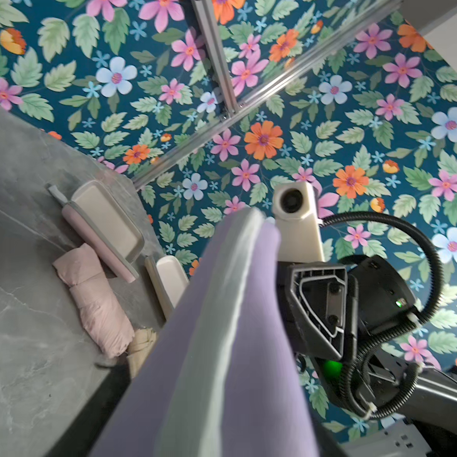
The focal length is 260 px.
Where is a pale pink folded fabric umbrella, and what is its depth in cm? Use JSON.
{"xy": [99, 299], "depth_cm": 37.8}
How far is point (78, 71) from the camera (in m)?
0.494
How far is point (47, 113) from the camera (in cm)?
53.3
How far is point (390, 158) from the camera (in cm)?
71.6
